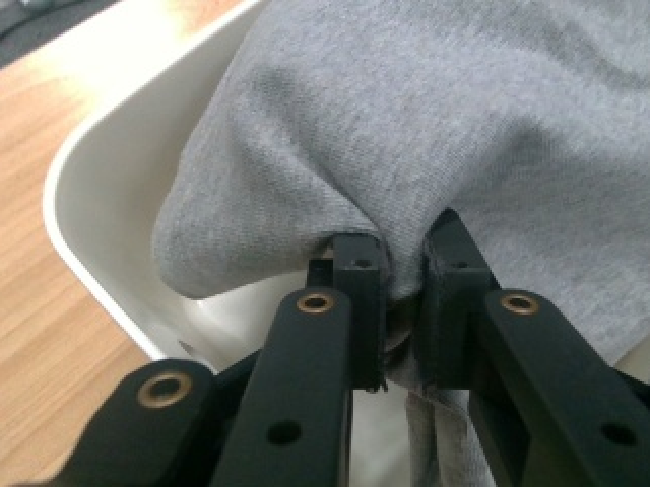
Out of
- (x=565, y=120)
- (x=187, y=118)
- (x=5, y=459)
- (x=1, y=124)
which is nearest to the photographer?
(x=565, y=120)

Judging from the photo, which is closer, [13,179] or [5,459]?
[5,459]

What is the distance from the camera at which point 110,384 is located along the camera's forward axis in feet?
0.666

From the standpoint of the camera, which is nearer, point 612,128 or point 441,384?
point 441,384

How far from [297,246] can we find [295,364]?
0.140 ft

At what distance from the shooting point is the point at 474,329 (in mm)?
81

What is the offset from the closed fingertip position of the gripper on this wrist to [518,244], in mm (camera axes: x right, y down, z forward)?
(35, -2, 11)

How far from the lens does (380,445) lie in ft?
0.606

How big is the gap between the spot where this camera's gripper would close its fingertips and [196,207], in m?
0.053

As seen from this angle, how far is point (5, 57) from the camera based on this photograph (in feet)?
3.897

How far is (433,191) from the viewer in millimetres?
95

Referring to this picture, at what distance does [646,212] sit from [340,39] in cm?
10.2

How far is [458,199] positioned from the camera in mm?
104

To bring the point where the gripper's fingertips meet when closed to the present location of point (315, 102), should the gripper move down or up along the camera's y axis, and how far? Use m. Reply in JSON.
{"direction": "up", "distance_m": 0.034}

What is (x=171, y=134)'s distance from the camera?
0.171 metres

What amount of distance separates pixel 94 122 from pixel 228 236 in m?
0.075

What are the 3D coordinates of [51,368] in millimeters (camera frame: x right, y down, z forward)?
(-122, 56, 208)

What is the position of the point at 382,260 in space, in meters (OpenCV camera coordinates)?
(0.012, 0.004, 0.090)

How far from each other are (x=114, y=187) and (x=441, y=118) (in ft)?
0.398

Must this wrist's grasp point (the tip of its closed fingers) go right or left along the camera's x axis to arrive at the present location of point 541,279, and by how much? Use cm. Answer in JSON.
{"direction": "right", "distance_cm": 4.3}

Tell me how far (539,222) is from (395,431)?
11.4 cm

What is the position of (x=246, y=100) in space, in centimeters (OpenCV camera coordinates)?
(-1.8, -3.3, 10.4)

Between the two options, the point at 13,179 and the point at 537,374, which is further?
the point at 13,179

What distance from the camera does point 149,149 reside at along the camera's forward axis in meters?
0.168

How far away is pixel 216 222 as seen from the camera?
0.109 metres

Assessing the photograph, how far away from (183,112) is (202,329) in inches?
3.85

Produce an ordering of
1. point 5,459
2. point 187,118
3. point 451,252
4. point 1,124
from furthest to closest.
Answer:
point 1,124, point 5,459, point 187,118, point 451,252
